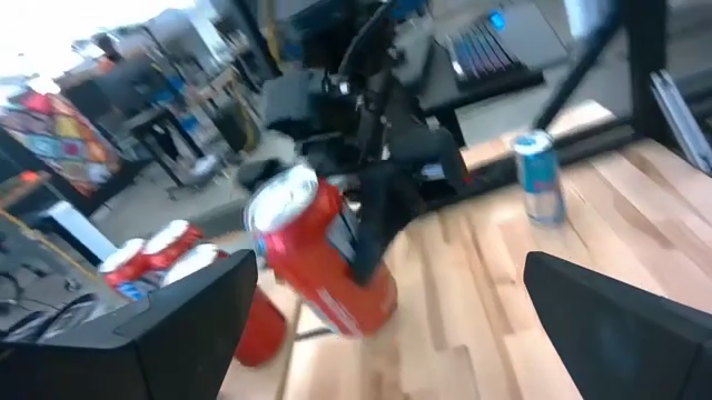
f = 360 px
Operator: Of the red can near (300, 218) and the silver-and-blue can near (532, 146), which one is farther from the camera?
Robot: The silver-and-blue can.
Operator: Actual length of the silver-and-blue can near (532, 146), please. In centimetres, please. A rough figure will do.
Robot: 14 centimetres.
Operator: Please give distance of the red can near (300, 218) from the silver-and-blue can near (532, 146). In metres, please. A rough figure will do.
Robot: 0.38 metres.
